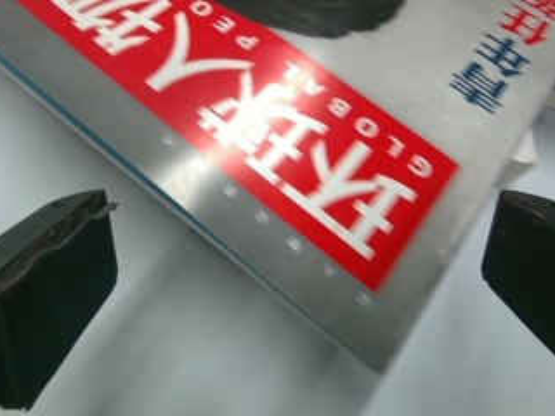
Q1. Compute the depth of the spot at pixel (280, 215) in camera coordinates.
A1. About 9.9 cm.

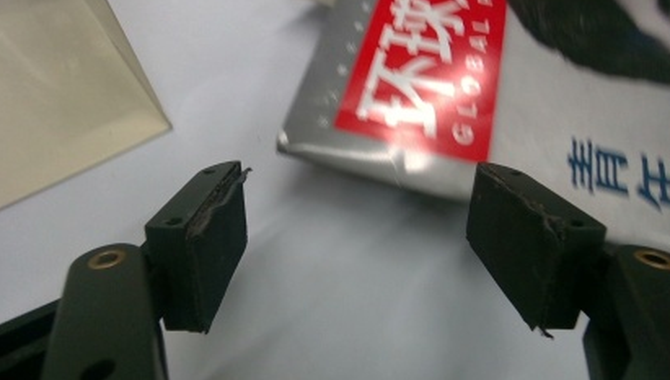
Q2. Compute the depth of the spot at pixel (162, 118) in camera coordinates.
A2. About 14.3 cm.

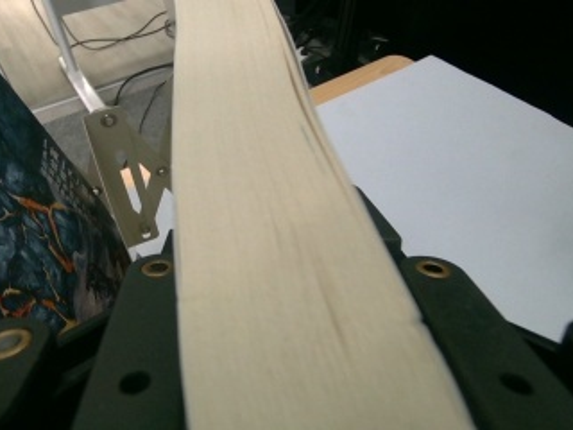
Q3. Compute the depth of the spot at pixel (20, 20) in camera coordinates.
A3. About 195.6 cm.

